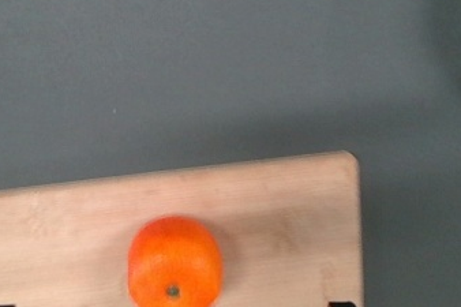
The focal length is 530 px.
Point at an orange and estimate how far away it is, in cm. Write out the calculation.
Pixel: (175, 261)
Endpoints: (128, 268), (221, 268)
Size in pixels = 221 - 128 = 93 px
Actual size ≈ 6.3 cm
Depth = focal length × actual size / size in pixels = 530 × 6.3 / 93 = 35.9 cm
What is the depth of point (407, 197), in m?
0.414
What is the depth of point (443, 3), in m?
0.381
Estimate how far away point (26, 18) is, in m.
0.369
